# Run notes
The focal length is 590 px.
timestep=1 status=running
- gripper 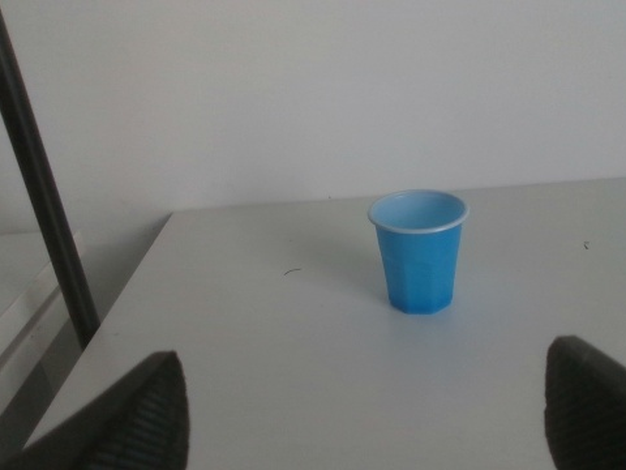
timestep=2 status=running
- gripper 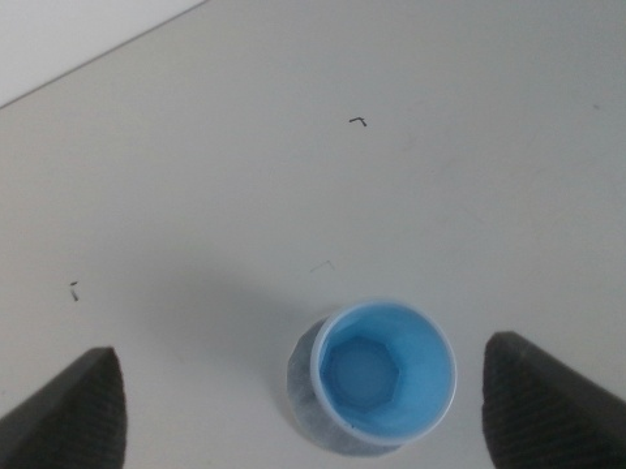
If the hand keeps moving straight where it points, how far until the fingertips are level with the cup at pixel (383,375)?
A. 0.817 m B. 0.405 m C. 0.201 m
C. 0.201 m

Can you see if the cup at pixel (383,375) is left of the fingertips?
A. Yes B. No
B. No

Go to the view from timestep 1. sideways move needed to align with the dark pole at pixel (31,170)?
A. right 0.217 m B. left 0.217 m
B. left 0.217 m

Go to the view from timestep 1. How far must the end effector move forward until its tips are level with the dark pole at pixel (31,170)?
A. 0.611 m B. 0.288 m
B. 0.288 m

